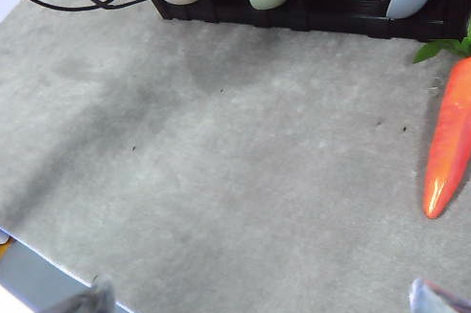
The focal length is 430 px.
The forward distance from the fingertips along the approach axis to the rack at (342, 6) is 40.2cm.
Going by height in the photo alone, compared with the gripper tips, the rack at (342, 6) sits higher.
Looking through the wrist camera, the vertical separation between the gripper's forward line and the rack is 10.7cm up.
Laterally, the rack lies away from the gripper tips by 8.3cm to the right.
